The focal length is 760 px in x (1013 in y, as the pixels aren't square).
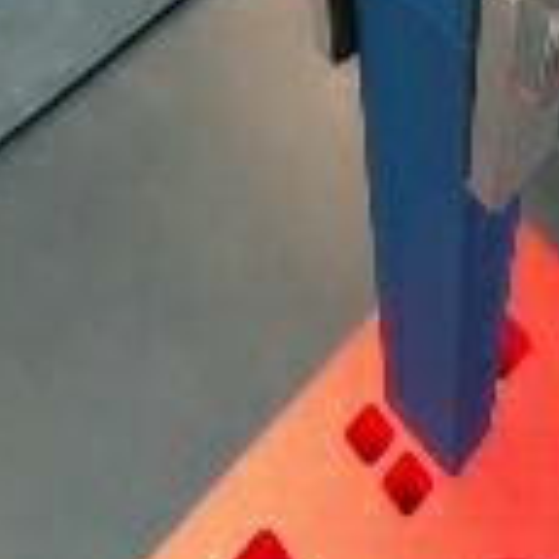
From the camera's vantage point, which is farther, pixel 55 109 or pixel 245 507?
pixel 55 109

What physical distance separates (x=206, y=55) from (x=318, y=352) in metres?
0.19

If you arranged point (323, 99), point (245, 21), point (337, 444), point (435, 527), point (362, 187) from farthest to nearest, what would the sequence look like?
point (245, 21) → point (323, 99) → point (362, 187) → point (337, 444) → point (435, 527)

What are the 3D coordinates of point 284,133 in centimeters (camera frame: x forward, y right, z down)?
(48.8, 0.4, -7.0)

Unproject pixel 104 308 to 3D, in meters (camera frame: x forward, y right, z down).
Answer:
(0.458, -0.099, 0.012)

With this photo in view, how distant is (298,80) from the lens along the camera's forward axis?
505mm

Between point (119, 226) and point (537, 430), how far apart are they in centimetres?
26.8

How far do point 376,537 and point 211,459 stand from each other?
11.2cm

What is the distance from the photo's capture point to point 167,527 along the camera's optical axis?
0.40 meters

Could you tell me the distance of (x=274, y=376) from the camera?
1.390ft

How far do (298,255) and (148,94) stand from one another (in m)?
0.14

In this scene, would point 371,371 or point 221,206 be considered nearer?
point 371,371

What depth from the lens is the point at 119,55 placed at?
1.761 feet

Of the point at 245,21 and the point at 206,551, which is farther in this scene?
the point at 245,21

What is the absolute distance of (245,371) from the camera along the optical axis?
42.7 centimetres

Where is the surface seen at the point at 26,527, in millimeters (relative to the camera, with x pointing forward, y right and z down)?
(413, -128, 95)

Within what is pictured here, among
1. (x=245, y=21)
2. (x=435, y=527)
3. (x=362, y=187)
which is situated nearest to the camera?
(x=435, y=527)

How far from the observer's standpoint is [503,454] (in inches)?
13.18

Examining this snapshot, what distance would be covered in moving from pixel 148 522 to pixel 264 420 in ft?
0.23

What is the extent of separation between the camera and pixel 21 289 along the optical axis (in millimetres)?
472

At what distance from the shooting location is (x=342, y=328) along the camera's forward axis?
1.407 ft

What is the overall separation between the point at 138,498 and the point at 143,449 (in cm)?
2.0

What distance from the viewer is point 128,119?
0.51 m
